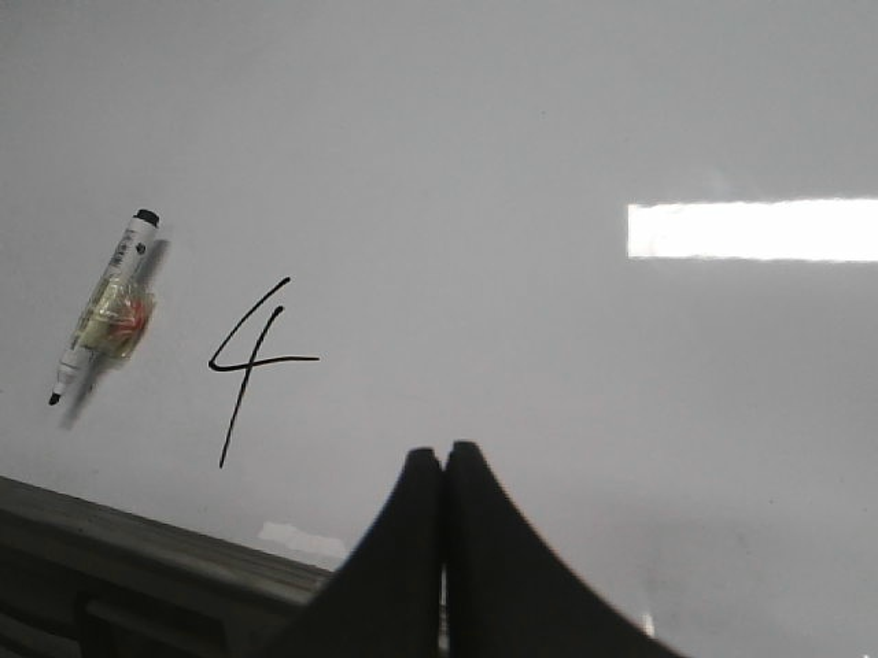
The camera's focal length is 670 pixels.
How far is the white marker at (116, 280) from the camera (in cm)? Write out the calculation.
True size ~ 11.9 cm
Edges: (68, 386), (149, 211)
Size in the image = sqrt((149 - 68)**2 + (386 - 211)**2) = 193 px
Distance = focal length * true size / size in the image = 670 * 11.9 / 193 = 41.3 cm
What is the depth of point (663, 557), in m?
0.267
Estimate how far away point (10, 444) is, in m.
0.439
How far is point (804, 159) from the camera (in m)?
0.301
